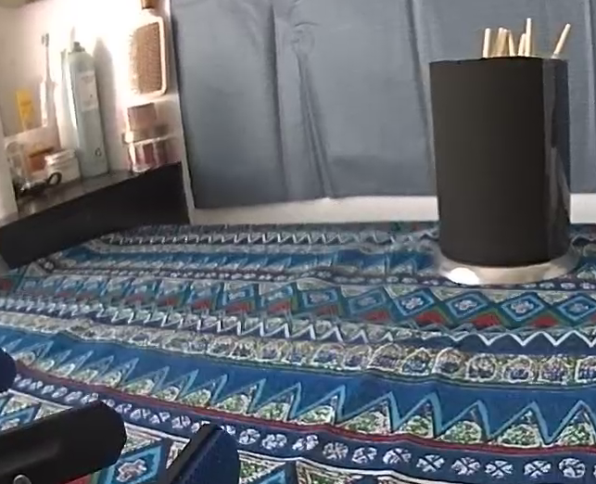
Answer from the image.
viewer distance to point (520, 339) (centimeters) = 29.7
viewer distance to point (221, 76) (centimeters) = 79.9
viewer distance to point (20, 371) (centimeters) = 37.1
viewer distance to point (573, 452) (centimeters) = 19.7
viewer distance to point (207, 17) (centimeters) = 78.6
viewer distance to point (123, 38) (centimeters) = 86.2
